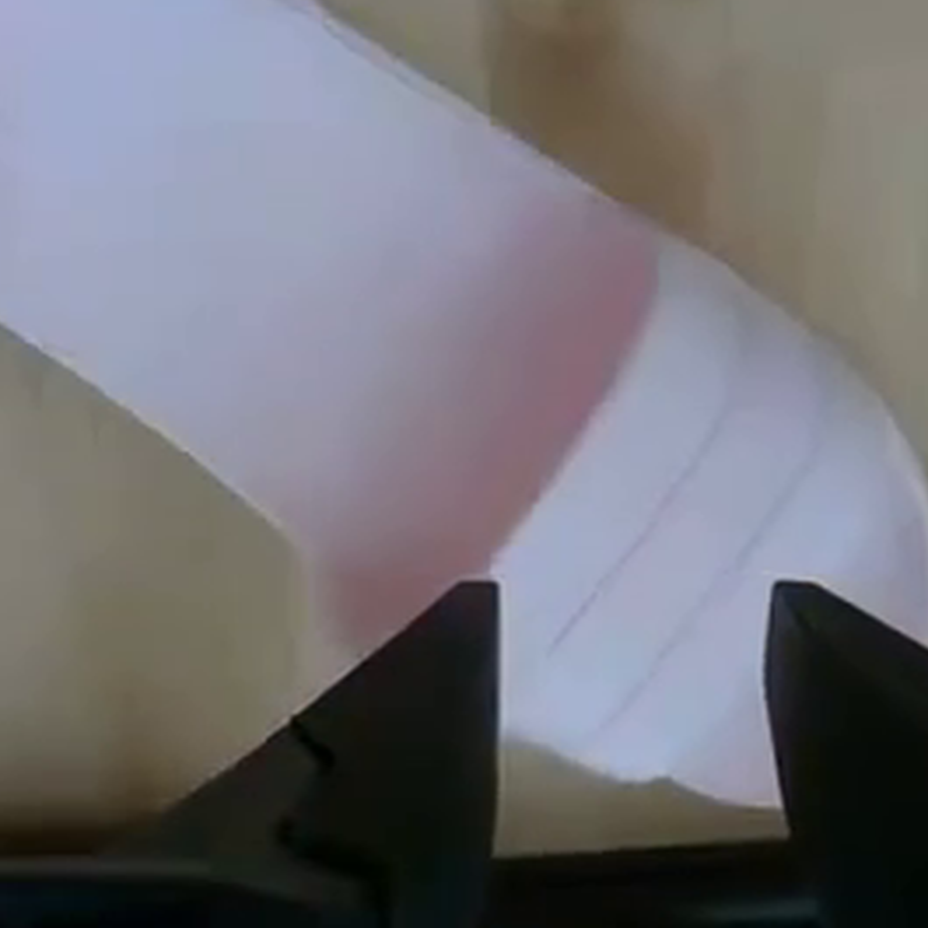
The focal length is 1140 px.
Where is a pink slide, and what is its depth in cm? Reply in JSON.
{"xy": [495, 390], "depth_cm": 20.1}
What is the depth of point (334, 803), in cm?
6.3
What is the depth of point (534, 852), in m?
0.29
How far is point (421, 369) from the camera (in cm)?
20.3
